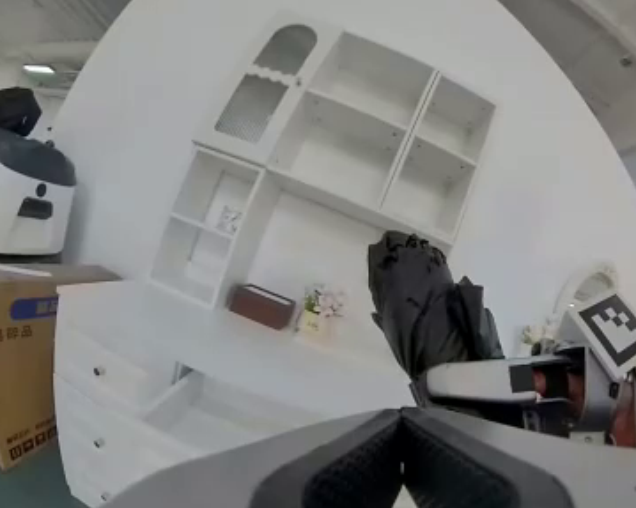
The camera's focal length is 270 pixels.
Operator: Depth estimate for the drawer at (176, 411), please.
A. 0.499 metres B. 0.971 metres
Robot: A.
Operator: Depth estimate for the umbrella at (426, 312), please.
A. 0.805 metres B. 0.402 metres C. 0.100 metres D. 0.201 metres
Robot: D.
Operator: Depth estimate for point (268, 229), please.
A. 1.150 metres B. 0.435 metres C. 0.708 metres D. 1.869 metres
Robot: A.
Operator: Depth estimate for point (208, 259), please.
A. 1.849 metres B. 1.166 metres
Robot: B.
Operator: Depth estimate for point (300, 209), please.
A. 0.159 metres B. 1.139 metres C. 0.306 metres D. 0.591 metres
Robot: B.
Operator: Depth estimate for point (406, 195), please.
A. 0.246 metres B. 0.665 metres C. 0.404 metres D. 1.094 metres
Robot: D.
